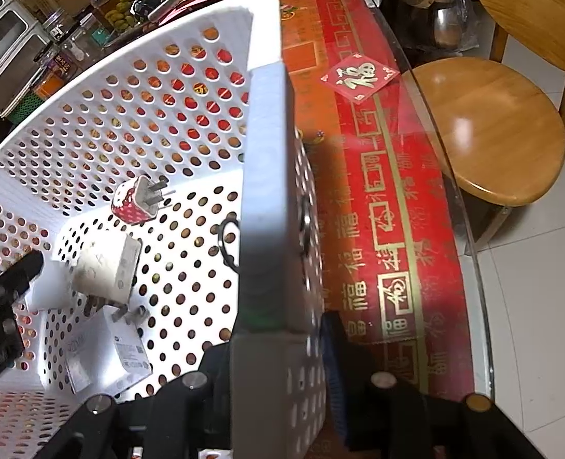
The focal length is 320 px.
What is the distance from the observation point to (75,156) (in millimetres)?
212

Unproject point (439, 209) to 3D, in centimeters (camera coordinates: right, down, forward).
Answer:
(9.9, -1.3, 18.3)

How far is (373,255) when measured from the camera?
7.35 inches

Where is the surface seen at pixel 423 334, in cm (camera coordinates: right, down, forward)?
(7.9, 5.8, 15.9)

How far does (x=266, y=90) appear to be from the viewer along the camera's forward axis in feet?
0.277

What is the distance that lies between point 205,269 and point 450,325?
15.8cm

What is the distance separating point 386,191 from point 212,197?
12.1cm

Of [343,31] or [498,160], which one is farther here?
[498,160]

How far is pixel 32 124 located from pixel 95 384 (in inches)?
7.83

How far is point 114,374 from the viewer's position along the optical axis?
0.173 metres

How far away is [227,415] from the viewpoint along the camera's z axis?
0.226 ft

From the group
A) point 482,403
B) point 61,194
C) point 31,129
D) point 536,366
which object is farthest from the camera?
point 536,366

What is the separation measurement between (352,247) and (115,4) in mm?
601

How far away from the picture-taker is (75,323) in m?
0.227

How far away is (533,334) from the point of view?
0.660 m

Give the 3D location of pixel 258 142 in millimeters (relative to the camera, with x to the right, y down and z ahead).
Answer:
(-6, -22, 78)

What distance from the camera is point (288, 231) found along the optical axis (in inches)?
2.80

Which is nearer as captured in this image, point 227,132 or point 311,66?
point 227,132

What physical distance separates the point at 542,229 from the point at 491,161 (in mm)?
493

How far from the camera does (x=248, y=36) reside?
134 millimetres

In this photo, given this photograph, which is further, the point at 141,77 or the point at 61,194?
the point at 61,194

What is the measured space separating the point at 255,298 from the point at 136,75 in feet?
0.521

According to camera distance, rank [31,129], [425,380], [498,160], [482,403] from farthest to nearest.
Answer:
[498,160] > [31,129] > [425,380] > [482,403]
